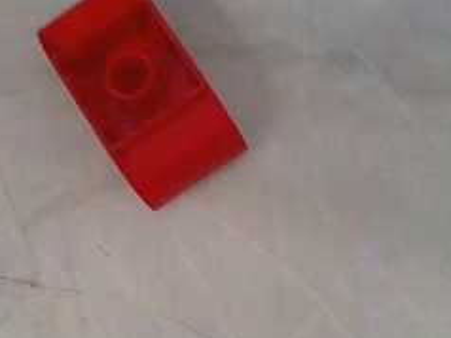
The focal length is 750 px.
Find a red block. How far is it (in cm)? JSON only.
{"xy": [139, 90], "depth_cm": 19.6}
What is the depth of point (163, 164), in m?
0.198
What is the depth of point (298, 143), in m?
0.208
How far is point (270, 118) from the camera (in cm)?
21.0
